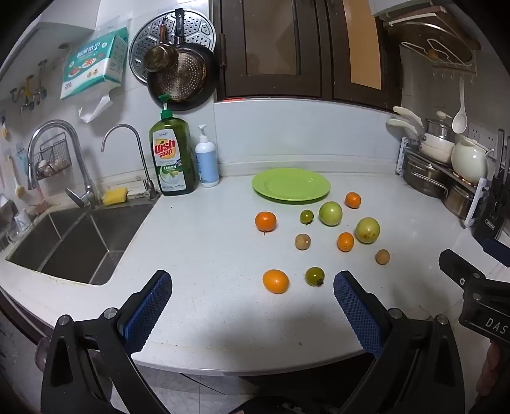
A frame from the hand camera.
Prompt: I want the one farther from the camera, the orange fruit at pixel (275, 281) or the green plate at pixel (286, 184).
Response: The green plate

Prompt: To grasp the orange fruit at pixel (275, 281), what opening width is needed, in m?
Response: Around 0.038 metres

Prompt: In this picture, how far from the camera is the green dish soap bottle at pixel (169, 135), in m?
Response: Around 0.450 metres

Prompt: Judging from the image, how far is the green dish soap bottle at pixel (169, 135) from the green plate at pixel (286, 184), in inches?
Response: Around 14.0 inches

